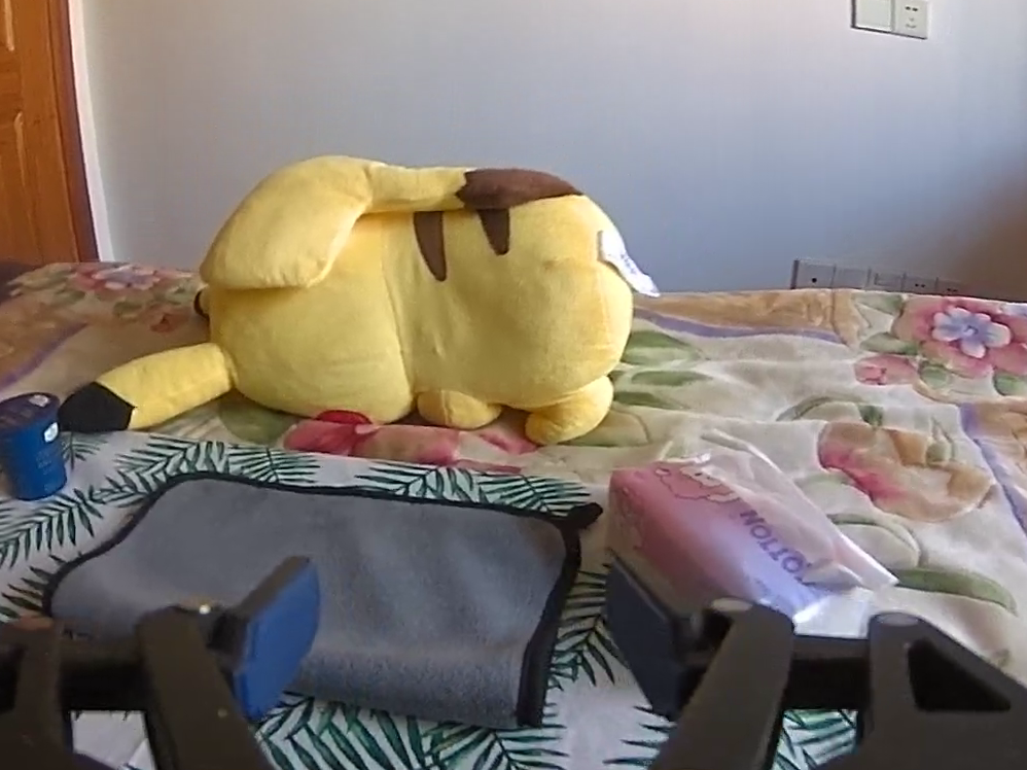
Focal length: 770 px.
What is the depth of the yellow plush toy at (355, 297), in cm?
64.7
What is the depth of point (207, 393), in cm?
62.5
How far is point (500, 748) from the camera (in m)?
0.323
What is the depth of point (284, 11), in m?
1.476
